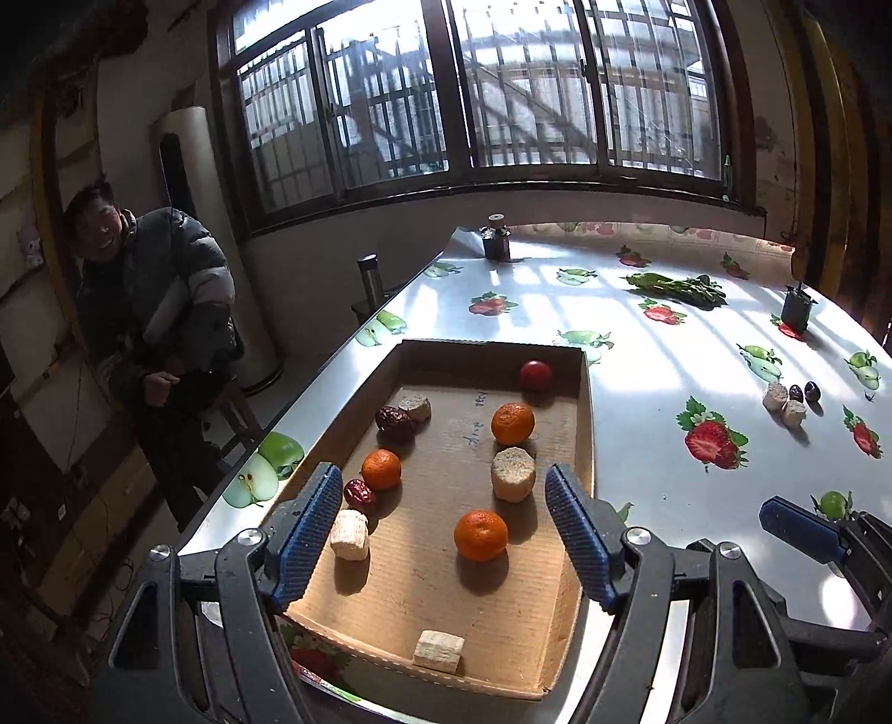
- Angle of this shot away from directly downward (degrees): 57°
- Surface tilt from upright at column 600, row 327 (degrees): 90°
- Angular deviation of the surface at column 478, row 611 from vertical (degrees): 89°
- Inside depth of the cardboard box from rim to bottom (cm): 3 centimetres
